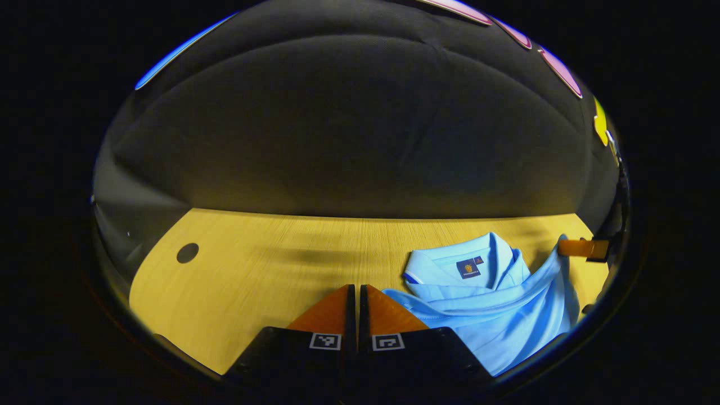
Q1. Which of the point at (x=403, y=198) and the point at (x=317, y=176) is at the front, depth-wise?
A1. point at (x=317, y=176)

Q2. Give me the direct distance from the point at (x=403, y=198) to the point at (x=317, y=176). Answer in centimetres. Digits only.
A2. 11.2

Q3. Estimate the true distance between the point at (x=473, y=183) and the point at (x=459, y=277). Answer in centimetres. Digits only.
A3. 13.7

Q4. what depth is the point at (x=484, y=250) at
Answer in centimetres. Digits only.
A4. 21.2

